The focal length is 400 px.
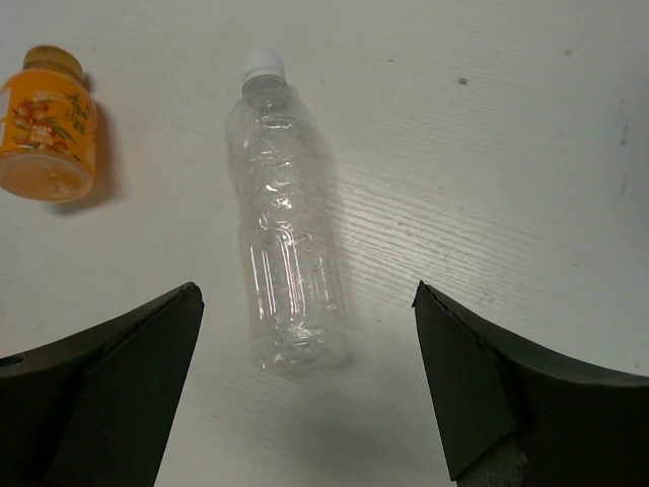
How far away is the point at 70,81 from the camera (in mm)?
294

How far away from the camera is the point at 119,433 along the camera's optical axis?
9.1 cm

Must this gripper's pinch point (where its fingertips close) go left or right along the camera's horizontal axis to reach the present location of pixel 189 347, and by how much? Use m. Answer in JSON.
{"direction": "left", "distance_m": 0.041}

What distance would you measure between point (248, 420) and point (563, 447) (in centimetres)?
24.7

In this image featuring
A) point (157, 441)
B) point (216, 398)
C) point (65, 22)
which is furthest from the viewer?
point (65, 22)

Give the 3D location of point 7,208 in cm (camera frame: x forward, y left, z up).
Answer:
(33.4, 27.0, 3.5)

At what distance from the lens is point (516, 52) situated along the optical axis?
0.926 feet

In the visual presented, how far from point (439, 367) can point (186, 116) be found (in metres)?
0.285

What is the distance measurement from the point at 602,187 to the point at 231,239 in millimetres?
258

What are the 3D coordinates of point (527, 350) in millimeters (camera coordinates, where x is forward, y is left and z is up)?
(87, -45, -22)

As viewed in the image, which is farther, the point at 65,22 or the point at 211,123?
the point at 65,22

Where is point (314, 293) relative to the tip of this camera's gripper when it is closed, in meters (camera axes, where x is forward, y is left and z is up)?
(0.117, 0.000, -0.013)

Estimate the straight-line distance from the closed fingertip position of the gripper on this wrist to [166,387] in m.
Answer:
0.057

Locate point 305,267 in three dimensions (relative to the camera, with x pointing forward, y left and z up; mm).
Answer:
(267, 13, -12)

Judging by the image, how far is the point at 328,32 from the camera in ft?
1.012

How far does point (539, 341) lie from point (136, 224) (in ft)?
0.993

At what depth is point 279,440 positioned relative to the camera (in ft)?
0.884

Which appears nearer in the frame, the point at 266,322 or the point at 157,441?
the point at 157,441

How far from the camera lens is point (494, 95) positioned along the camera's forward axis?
0.280 meters

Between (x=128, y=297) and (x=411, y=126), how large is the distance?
24.9 centimetres

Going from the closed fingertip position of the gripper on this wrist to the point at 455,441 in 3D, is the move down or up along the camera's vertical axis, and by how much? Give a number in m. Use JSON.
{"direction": "down", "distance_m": 0.035}

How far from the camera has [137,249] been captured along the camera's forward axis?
1.012ft

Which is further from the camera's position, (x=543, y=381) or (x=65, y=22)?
(x=65, y=22)

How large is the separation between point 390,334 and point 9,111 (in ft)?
0.975

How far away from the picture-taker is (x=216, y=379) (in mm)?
283

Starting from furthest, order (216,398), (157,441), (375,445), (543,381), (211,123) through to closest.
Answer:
(211,123)
(216,398)
(375,445)
(157,441)
(543,381)

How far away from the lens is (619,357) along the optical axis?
24.3cm
